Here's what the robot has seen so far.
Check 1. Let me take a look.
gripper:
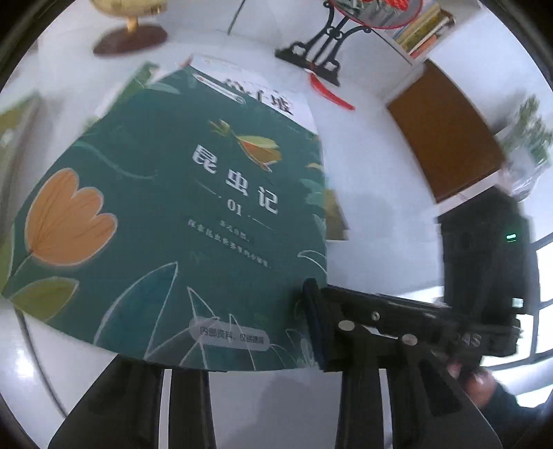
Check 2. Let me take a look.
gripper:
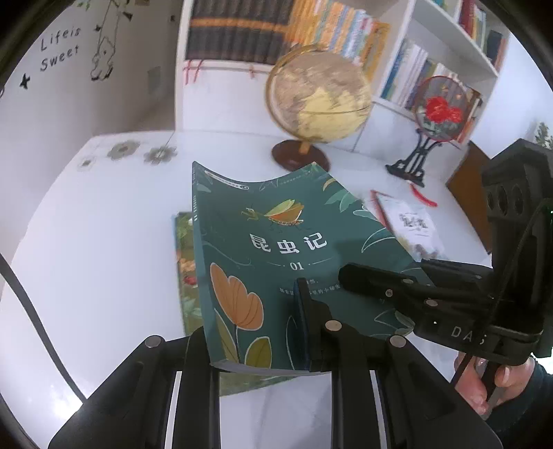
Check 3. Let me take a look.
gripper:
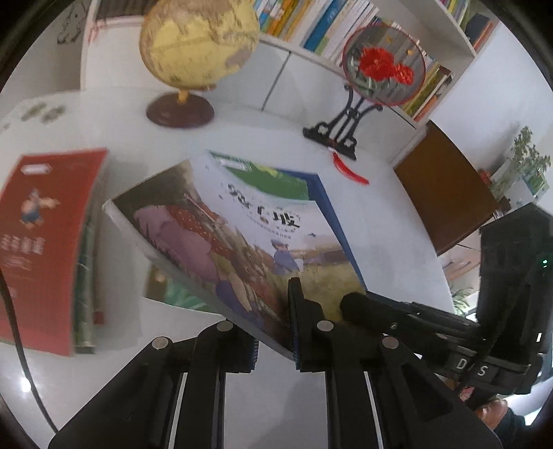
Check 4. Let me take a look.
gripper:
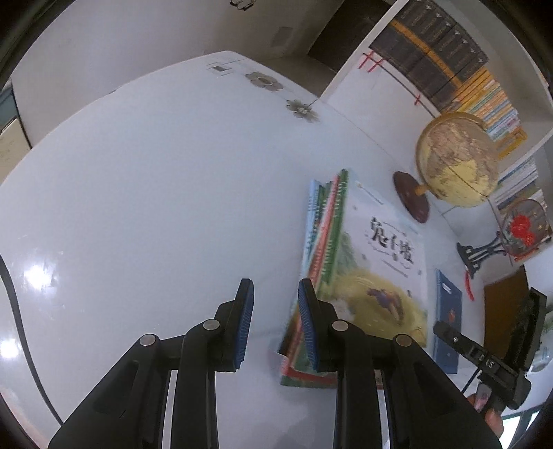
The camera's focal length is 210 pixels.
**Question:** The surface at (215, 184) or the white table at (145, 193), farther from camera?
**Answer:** the surface at (215, 184)

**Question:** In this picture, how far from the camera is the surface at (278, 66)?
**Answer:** approx. 222.7 cm

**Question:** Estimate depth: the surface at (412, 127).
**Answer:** approx. 39.0 cm

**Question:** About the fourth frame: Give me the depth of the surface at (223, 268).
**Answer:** approx. 18.8 cm

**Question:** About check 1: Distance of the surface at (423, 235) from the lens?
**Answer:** approx. 30.7 cm

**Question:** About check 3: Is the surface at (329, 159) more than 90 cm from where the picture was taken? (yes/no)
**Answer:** no

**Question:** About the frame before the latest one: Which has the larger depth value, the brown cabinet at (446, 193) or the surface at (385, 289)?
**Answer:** the brown cabinet at (446, 193)

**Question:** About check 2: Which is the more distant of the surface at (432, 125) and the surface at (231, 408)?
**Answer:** the surface at (432, 125)

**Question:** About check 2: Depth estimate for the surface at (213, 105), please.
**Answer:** approx. 43.0 cm

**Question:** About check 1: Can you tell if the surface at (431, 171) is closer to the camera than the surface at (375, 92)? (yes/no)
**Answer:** yes

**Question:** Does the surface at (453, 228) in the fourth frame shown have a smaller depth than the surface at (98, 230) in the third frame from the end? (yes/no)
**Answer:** no

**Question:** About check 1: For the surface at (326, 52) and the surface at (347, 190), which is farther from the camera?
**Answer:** the surface at (326, 52)

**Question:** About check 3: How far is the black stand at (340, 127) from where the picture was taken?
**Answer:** approx. 46.0 cm

